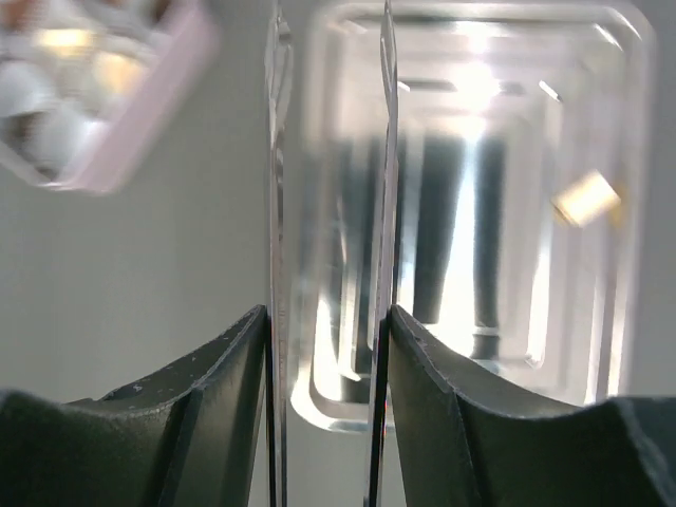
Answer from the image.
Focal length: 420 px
Prompt: what's the side-to-side gap from the fingers to the tray at (474,128)
In centimeters, please. Leave out the unit. Use signs: + is left.
Response: -11.3

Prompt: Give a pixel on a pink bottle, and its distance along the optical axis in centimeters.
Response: no pink bottle in view

